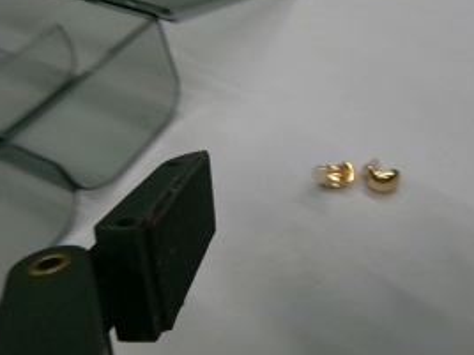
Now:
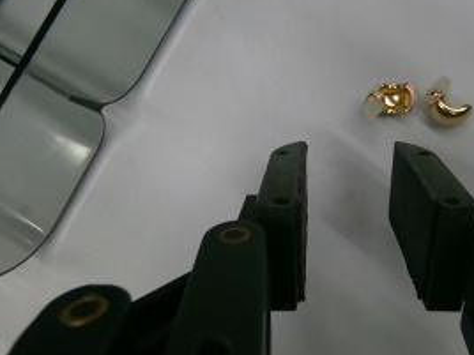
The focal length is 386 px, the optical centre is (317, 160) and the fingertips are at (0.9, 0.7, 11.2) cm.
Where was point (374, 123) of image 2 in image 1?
[322, 196]
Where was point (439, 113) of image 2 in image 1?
[374, 181]
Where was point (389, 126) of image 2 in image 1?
[336, 198]
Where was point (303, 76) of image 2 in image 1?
[259, 167]
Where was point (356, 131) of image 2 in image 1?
[308, 204]
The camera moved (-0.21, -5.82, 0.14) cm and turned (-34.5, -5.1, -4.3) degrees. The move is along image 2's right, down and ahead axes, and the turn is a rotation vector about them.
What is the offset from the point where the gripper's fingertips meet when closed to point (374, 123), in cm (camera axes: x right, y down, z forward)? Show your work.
Match in image 1: (322, 196)
Lens distortion: small
Without the rotation = (322, 196) rotated by (34.5, 5.1, 4.3) degrees = (367, -54)
Parallax in y = -54 - 123 = -177 px
Pixels from centre = -54 - 160 = -214 px
Depth = (focal length · move down - pixels from centre · move ahead) / parallax = (386 · (-5.82) - (-214) · 0.14) / (-177) = (-2246.52 - (-29.96)) / (-177) = -2216.56 / (-177) = 12.5 cm
Right of the camera = (x - centre x) · depth / focal length = (374 - 317) · 12.5 / 386 = 1.8 cm
Down from the camera = (y - centre y) · depth / focal length = (123 - 160) · 12.5 / 386 = -1.2 cm
From the fingertips = (right, down, depth) - fingertips = (1.8, -1.2, 12.5) - (0.9, 0.7, 11.2) = (0.9, -1.9, 1.3) cm
If I closed now, would that point be between the fingertips? no
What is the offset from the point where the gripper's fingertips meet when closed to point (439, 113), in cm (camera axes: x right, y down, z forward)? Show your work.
Match in image 1: (374, 181)
Lens distortion: small
Without the rotation = (374, 181) rotated by (34.5, 5.1, 4.3) degrees = (431, -70)
Parallax in y = -70 - 113 = -183 px
Pixels from centre = -70 - 160 = -230 px
Depth = (focal length · move down - pixels from centre · move ahead) / parallax = (386 · (-5.82) - (-230) · 0.14) / (-183) = (-2246.52 - (-32.2)) / (-183) = -2214.32 / (-183) = 12.1 cm
Right of the camera = (x - centre x) · depth / focal length = (439 - 317) · 12.1 / 386 = 3.8 cm
Down from the camera = (y - centre y) · depth / focal length = (113 - 160) · 12.1 / 386 = -1.5 cm
From the fingertips = (right, down, depth) - fingertips = (3.8, -1.5, 12.1) - (0.9, 0.7, 11.2) = (2.9, -2.2, 0.9) cm
If I closed now, would that point be between the fingertips? maybe
